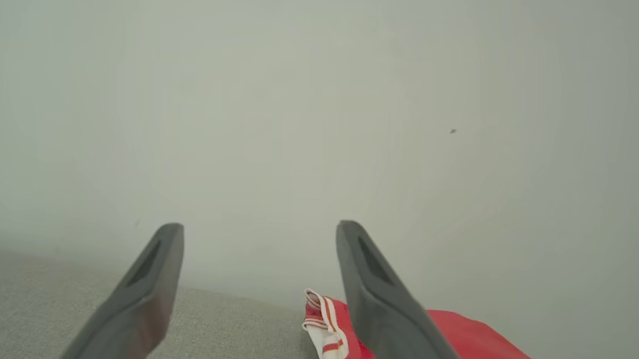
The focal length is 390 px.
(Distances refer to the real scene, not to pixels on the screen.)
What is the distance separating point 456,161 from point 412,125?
0.247 feet

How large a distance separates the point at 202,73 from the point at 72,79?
0.173m

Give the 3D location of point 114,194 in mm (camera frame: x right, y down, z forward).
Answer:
(-292, 20, 512)

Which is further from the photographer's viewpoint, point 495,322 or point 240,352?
point 495,322

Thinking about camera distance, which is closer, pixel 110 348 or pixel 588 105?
pixel 110 348

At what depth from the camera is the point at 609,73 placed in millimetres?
493

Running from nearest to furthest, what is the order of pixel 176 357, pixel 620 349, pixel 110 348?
pixel 110 348
pixel 176 357
pixel 620 349

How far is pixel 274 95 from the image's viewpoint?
49.0 cm

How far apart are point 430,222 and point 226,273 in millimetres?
298

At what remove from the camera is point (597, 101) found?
50.2 cm

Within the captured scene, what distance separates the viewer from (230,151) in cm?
50.5

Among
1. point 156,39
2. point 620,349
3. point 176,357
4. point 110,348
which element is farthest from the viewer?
point 620,349

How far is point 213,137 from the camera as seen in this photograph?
0.500 m

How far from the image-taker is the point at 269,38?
47.3cm

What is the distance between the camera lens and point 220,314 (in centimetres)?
35.6

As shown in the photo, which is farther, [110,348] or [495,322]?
[495,322]

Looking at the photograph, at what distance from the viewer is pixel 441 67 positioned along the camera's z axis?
48.7cm

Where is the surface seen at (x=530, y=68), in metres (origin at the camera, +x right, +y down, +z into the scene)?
(0.242, -0.127, 0.490)

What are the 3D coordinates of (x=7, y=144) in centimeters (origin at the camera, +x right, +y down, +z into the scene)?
(-43.7, -5.2, 48.8)

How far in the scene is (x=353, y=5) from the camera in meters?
0.466

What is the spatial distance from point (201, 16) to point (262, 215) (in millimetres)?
259

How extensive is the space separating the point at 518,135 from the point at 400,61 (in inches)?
6.88

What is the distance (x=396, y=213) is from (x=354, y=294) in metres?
0.454
